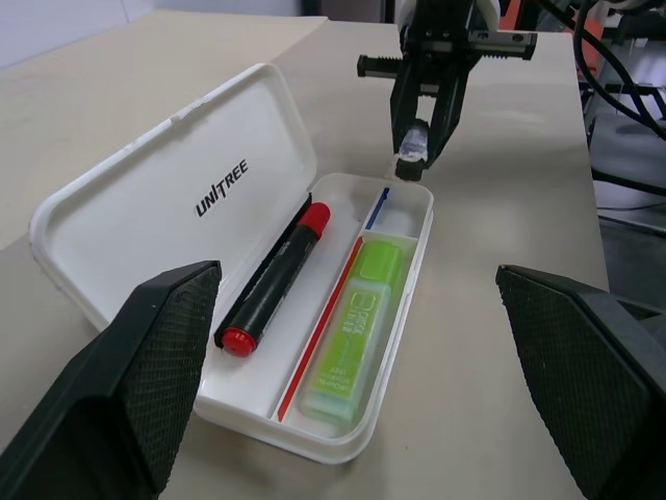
width across the red marker: 0.017 m.
the pencil case z-depth: 0.176 m.
